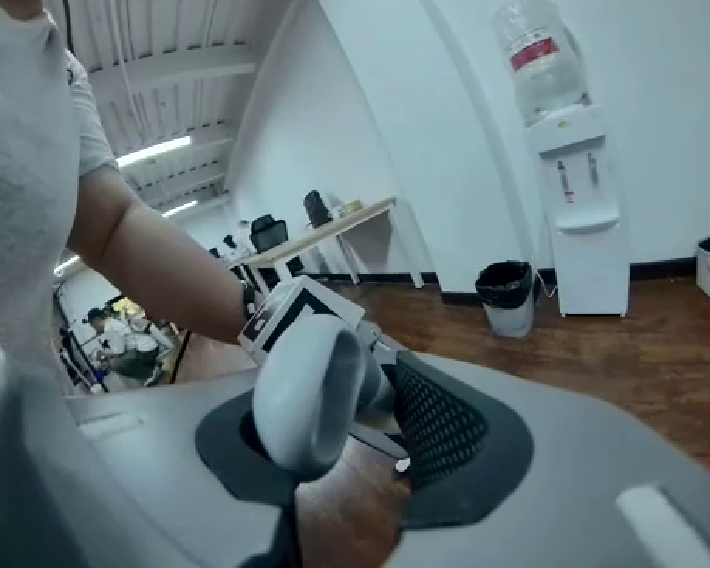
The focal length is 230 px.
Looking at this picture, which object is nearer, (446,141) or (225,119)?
(446,141)

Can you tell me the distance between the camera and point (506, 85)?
701mm

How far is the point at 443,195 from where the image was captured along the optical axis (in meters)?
1.073

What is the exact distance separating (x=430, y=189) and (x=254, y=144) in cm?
296.6

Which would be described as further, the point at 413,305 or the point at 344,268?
the point at 344,268

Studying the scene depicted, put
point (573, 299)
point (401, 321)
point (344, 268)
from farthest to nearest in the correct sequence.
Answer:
point (344, 268), point (401, 321), point (573, 299)

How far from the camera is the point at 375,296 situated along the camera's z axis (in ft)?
6.867

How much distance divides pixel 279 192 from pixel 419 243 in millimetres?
2227

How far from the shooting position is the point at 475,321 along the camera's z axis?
1198mm

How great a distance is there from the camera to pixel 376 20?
72.2cm

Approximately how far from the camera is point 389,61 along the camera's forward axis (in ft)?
2.728

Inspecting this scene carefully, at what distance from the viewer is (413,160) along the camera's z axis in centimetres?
107.5

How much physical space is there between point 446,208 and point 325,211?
4.362 feet

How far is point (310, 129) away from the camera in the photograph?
1.865m

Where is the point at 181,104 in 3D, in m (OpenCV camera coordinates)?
(-2.364, -2.229, 2.126)

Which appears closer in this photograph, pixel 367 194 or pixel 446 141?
pixel 446 141

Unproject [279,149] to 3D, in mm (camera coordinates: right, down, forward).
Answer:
(-930, -1569, 2435)

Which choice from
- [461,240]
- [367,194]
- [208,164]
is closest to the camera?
[461,240]

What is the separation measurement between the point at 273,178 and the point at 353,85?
77.84 inches

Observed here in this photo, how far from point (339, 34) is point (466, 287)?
1.685m

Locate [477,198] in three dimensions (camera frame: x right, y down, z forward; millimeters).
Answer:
(566, -375, 952)

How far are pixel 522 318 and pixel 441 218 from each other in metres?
0.622

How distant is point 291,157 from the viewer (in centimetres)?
233.3
